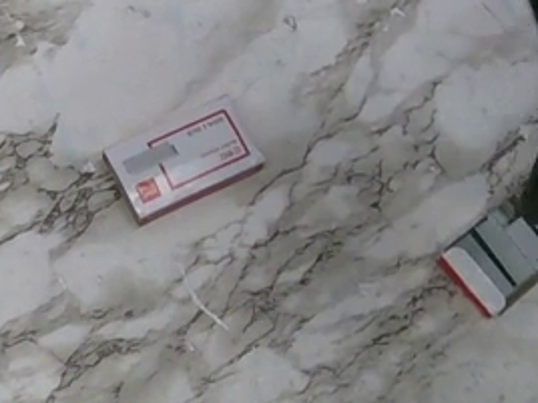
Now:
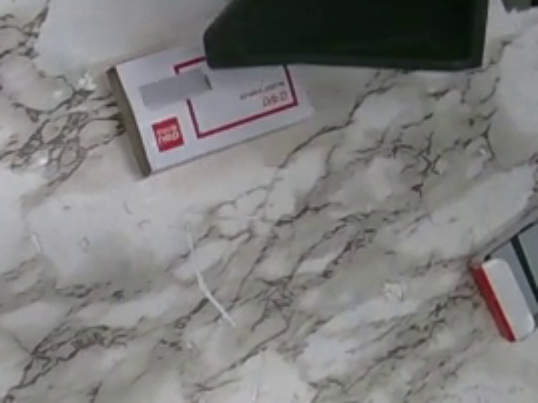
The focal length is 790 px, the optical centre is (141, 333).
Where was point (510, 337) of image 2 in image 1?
[487, 315]
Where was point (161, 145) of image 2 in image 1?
[144, 199]
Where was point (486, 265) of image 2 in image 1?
[447, 255]
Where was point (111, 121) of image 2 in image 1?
[110, 190]
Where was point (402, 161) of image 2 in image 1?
[357, 186]
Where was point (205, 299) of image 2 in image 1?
[200, 311]
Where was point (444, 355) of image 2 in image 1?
[429, 339]
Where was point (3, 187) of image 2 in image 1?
[35, 246]
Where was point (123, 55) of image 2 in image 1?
[111, 143]
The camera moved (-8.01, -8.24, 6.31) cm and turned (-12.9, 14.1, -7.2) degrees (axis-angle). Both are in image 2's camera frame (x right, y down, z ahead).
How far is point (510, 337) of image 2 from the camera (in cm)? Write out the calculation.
Match in image 1: (487, 315)
Lens distortion: small
Corrected for the turn = (487, 315) rotated by (12.9, -14.1, 7.2) degrees = (290, 171)
Parallax in x = 290 − 510 = -220 px
Pixels from centre = 290 − 141 = 149 px
Depth = (focal length × move right − pixels from centre × move ahead) / parallax = (790 × (-8.01) − 149 × 6.31) / (-220) = (-6327.9 − 940.19) / (-220) = -7268.09 / (-220) = 33.0 cm
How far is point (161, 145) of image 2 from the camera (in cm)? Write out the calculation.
Match in image 1: (144, 199)
Lens distortion: small
Corrected for the turn = (144, 199) rotated by (12.9, -14.1, 7.2) degrees = (-30, -13)
Parallax in x = -30 − 161 = -191 px
Pixels from centre = -30 − 141 = -171 px
Depth = (focal length × move right − pixels from centre × move ahead) / parallax = (790 × (-8.01) − (-171) × 6.31) / (-191) = (-6327.9 − (-1079.01)) / (-191) = -5248.89 / (-191) = 27.5 cm
